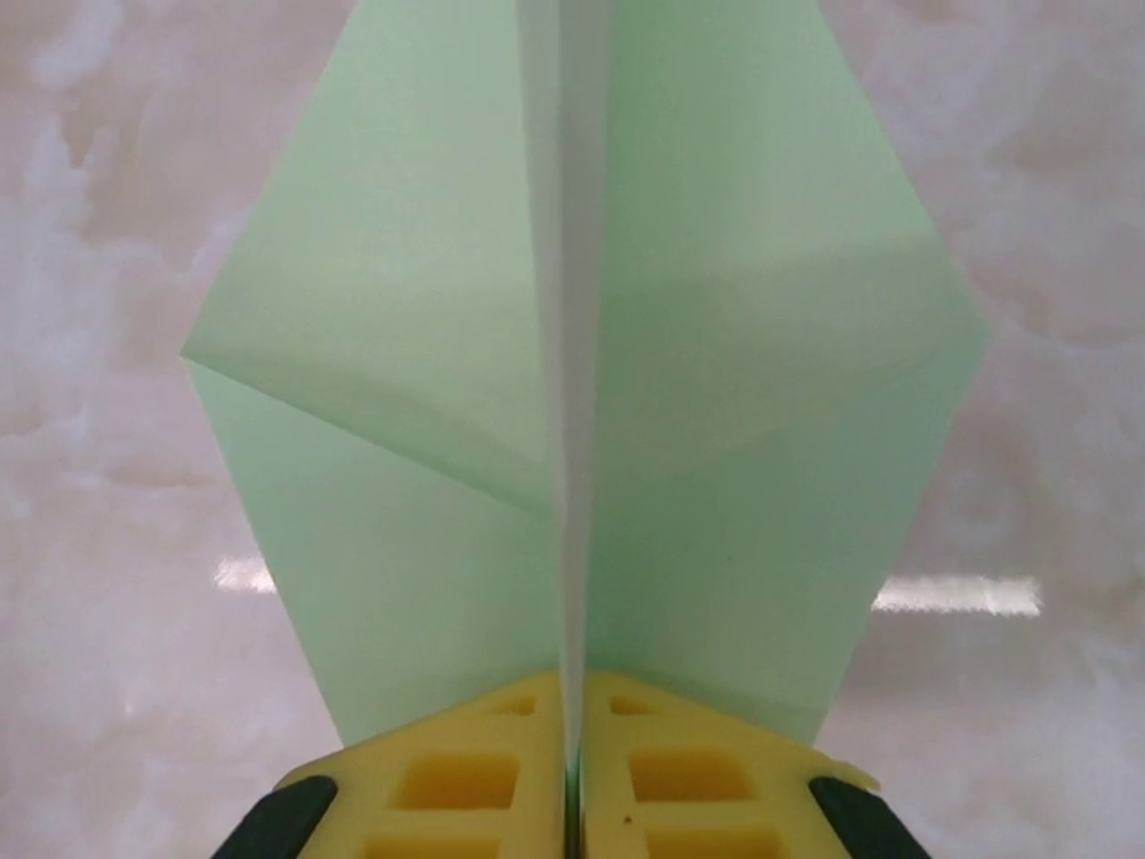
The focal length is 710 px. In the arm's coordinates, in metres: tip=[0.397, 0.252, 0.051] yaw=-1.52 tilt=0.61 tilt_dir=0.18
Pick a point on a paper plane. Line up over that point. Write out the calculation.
Paper plane: at (752, 448)
Where the gripper would land: (596, 656)
Offset right in the picture ≈ 0.025 m
Offset up in the picture ≈ 0.034 m
Picture right, in the arm's axes = (cos(yaw), sin(yaw)) = (cos(-1.52), sin(-1.52)) = (0.051, -0.999)
Picture up, in the arm's axes = (-sin(yaw), cos(yaw)) = (0.999, 0.051)
Move = offset right × picture right + offset up × picture up = 0.025 × (0.051, -0.999) + 0.034 × (0.999, 0.051) = (0.035, -0.023) m
Goal = tip + move = (0.397, 0.252) + (0.035, -0.023) = (0.432, 0.229) m
Length of the move = √(0.035² + (-0.023)²) = 0.042 m
Lined up before the move (within 0.02 m)? 0.042 ≥ 0.02, so no
